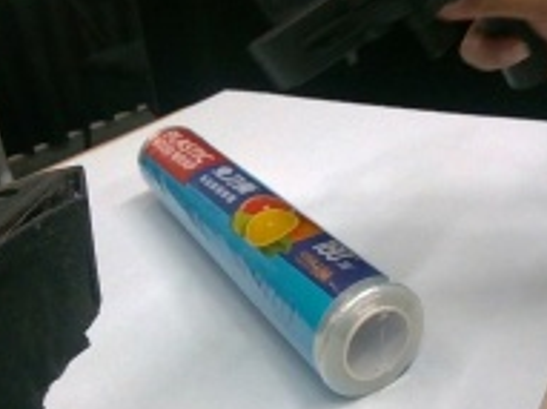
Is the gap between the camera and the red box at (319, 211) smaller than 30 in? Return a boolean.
I'd need a view that shows the red box, and this one doesn't.

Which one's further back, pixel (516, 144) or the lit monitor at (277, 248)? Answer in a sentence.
I don't see any lit monitor in this image.

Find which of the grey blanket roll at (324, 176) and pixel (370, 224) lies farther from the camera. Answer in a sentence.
I don't see any grey blanket roll in this image.

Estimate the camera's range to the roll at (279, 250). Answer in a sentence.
It's about 13.2 in away.

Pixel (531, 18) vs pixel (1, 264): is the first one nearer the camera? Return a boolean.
False

